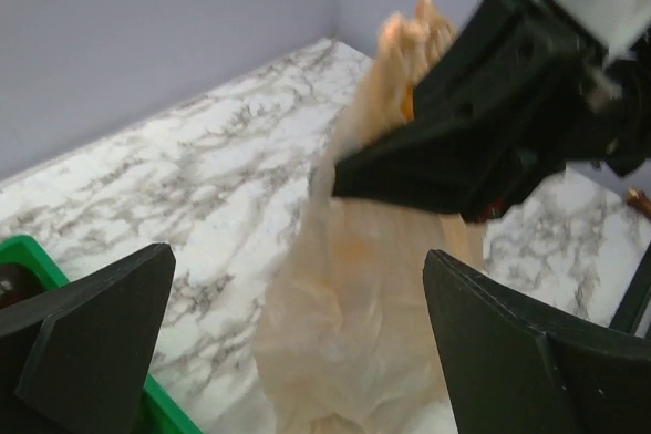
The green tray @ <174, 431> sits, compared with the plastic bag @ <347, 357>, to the left in the photo.
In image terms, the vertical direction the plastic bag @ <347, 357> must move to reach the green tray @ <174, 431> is down.
